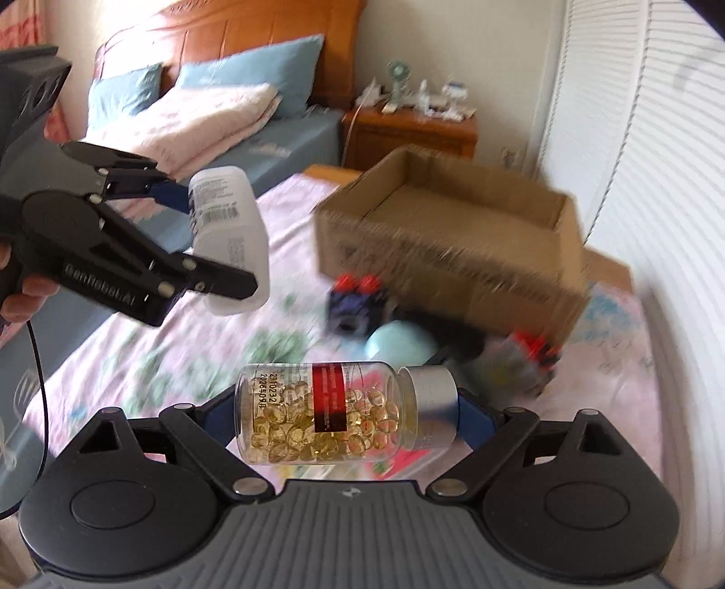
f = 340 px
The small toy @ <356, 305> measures 49 mm across.
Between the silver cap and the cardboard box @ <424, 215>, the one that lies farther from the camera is the cardboard box.
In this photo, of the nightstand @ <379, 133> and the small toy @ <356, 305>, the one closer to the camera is the small toy.
